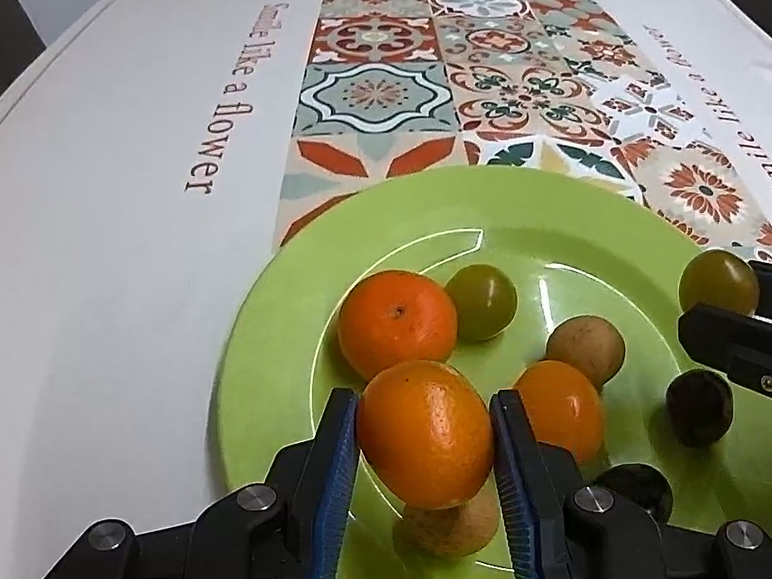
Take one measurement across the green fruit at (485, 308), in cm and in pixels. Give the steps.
Real size ≈ 2.7 cm
Edge pixels: (473, 265), (493, 336)
Size in pixels = √((493 - 473)² + (336 - 265)²) = 74 px
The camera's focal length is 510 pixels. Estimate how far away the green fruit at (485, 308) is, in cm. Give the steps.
Distance = focal length × real size / size in pixels = 510 × 2.7 / 74 = 18.6 cm
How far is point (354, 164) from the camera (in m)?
0.27
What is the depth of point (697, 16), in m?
0.52
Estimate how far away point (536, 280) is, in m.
0.22
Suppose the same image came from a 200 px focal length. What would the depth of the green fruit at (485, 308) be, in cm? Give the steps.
Distance = focal length × real size / size in pixels = 200 × 2.7 / 74 = 7.3 cm
